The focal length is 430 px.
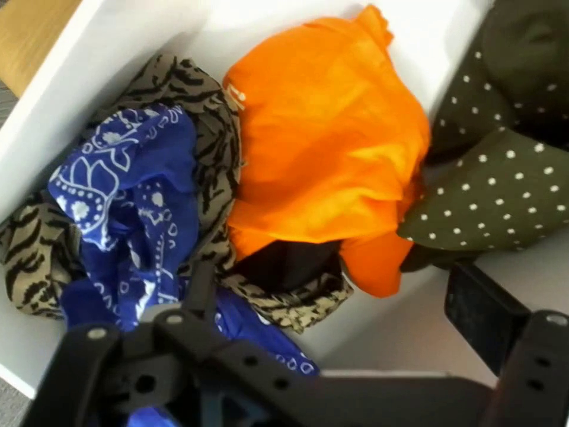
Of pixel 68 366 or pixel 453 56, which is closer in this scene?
pixel 68 366

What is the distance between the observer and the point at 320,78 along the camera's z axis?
26.8 cm

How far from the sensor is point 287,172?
26.8cm

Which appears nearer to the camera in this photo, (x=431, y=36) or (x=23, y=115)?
(x=23, y=115)

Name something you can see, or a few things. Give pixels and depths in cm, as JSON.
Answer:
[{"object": "polka-dot cloth", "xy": [510, 195], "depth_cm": 26.4}, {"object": "tiger-striped cloth", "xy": [216, 168], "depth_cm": 26.8}, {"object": "orange cloth", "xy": [326, 131], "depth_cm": 26.9}]

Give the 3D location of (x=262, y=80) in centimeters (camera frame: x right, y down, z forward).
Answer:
(-1.4, -8.3, 27.3)

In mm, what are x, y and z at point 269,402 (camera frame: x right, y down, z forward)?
(-3, 34, 79)

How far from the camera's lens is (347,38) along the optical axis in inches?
10.59

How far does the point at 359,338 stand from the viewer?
37.2 centimetres

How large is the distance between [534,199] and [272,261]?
0.159 meters

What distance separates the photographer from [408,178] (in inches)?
11.30

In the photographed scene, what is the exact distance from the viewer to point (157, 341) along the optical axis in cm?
10.8

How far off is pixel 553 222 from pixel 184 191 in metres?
0.218

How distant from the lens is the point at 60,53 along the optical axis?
16.8cm

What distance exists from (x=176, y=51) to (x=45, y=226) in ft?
0.471

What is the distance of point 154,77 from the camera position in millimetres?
265

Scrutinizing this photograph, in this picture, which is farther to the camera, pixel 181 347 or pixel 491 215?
pixel 491 215

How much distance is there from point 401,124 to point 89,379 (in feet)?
0.770
